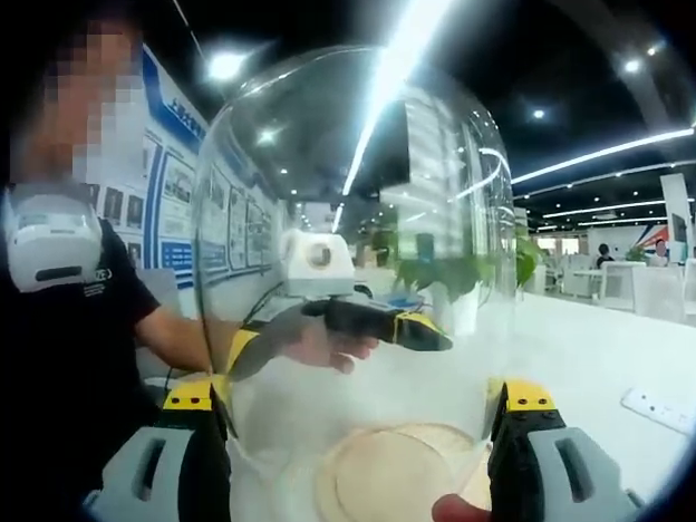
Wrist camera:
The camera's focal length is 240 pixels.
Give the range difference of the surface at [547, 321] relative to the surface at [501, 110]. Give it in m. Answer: around -1.55 m
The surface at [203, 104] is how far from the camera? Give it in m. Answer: around 1.89 m
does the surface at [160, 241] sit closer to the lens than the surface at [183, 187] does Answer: yes
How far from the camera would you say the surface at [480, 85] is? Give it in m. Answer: around 1.76 m
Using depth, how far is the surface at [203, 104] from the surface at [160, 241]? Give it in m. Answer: around 1.70 m
